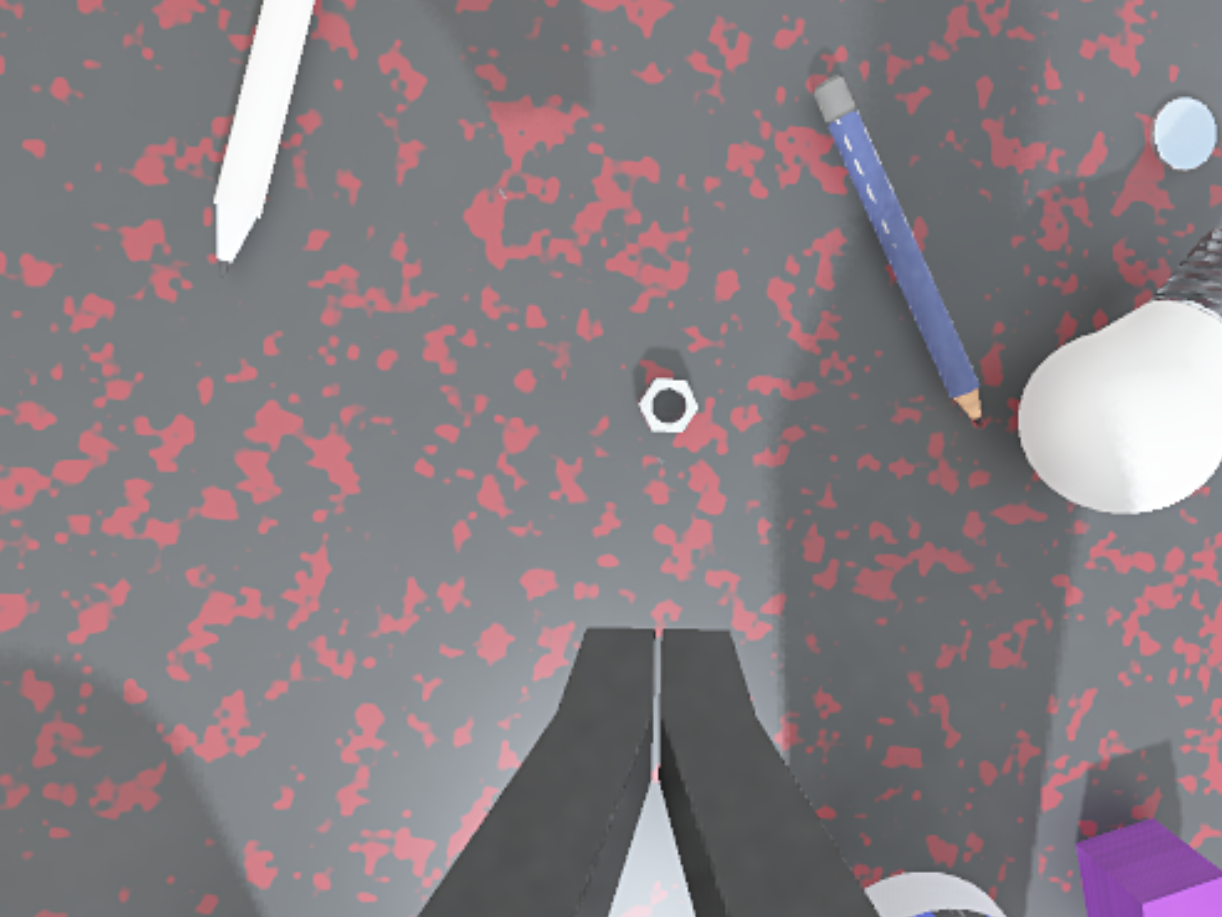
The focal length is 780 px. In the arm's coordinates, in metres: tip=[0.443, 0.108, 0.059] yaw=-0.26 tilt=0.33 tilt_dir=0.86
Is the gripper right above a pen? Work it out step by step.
Pen: at (897, 244)
Where the gripper would land: (610, 529)
Gap right in the picture: about 0.070 m
Gap up in the picture: about 0.075 m
Picture right, in the arm's axes = (cos(yaw), sin(yaw)) = (cos(-0.26), sin(-0.26)) = (0.966, -0.257)
Picture up, in the arm's axes = (-sin(yaw), cos(yaw)) = (0.257, 0.966)
Move = gap right * picture right + gap up * picture up = 0.070 * (0.966, -0.257) + 0.075 * (0.257, 0.966) = (0.087, 0.054) m
Goal = tip + move = (0.443, 0.108) + (0.087, 0.054) = (0.530, 0.162) m
Length of the move = sqrt(0.087^2 + 0.054^2) = 0.102 m
Lined up (within 0.02 m)? 0.102 >= 0.02, so no
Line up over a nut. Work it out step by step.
Nut: at (684, 413)
Where the gripper would land: (610, 529)
Gap right in the picture: about 0.017 m
Gap up in the picture: about 0.030 m
Picture right, in the arm's axes = (cos(yaw), sin(yaw)) = (cos(-0.26), sin(-0.26)) = (0.966, -0.257)
Picture up, in the arm's axes = (-sin(yaw), cos(yaw)) = (0.257, 0.966)
Move = gap right * picture right + gap up * picture up = 0.017 * (0.966, -0.257) + 0.030 * (0.257, 0.966) = (0.024, 0.025) m
Goal = tip + move = (0.443, 0.108) + (0.024, 0.025) = (0.467, 0.133) m
Length of the move = sqrt(0.024^2 + 0.025^2) = 0.035 m
Lined up before the move (within 0.02 m)? 0.035 >= 0.02, so no
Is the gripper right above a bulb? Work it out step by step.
Bulb: at (1158, 378)
Where the gripper would land: (610, 529)
Gap right in the picture: about 0.117 m
Gap up in the picture: about 0.043 m
Picture right, in the arm's axes = (cos(yaw), sin(yaw)) = (cos(-0.26), sin(-0.26)) = (0.966, -0.257)
Picture up, in the arm's axes = (-sin(yaw), cos(yaw)) = (0.257, 0.966)
Move = gap right * picture right + gap up * picture up = 0.117 * (0.966, -0.257) + 0.043 * (0.257, 0.966) = (0.124, 0.011) m
Goal = tip + move = (0.443, 0.108) + (0.124, 0.011) = (0.567, 0.119) m
Length of the move = sqrt(0.124^2 + 0.011^2) = 0.124 m
Lined up (within 0.02 m)? 0.124 >= 0.02, so no
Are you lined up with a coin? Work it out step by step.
Coin: at (1183, 135)
Where the gripper would land: (610, 529)
Gap right in the picture: about 0.155 m
Gap up in the picture: about 0.109 m
Picture right, in the arm's axes = (cos(yaw), sin(yaw)) = (cos(-0.26), sin(-0.26)) = (0.966, -0.257)
Picture up, in the arm's axes = (-sin(yaw), cos(yaw)) = (0.257, 0.966)
Move = gap right * picture right + gap up * picture up = 0.155 * (0.966, -0.257) + 0.109 * (0.257, 0.966) = (0.178, 0.065) m
Goal = tip + move = (0.443, 0.108) + (0.178, 0.065) = (0.621, 0.173) m
Length of the move = sqrt(0.178^2 + 0.065^2) = 0.189 m
Lined up (within 0.02 m)? 0.189 >= 0.02, so no
